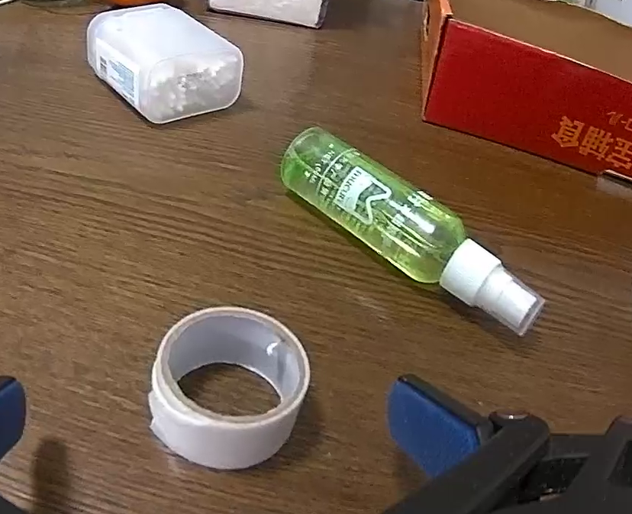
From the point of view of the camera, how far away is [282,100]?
0.348 m

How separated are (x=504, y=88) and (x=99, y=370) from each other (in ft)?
0.922

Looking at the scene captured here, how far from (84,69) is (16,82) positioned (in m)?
0.047

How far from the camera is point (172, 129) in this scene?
0.983 ft

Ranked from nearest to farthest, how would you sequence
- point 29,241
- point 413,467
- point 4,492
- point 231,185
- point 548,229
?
point 4,492 → point 413,467 → point 29,241 → point 231,185 → point 548,229

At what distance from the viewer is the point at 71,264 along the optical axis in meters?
0.212

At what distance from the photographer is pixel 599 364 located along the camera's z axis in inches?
8.94

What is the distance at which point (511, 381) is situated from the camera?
0.695 feet

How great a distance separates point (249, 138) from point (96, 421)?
185 millimetres

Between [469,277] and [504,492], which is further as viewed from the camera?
[469,277]

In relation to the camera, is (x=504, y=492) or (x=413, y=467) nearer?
(x=504, y=492)

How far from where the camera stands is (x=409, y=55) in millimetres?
451

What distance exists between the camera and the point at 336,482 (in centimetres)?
16.8

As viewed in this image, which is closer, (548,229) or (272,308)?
(272,308)

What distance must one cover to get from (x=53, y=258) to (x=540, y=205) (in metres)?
0.257

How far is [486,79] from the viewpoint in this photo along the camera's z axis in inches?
12.96

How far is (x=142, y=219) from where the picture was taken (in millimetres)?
240

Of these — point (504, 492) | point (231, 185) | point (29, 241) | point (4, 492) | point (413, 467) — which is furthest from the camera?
point (231, 185)

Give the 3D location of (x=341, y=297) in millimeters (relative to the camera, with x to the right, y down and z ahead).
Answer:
(10, 16, 228)

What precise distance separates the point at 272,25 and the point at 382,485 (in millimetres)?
391

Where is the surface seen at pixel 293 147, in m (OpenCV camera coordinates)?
(-0.010, -0.049, 0.256)

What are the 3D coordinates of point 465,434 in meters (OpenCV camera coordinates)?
(0.031, 0.035, 0.108)

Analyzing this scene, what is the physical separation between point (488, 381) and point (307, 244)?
0.316 ft
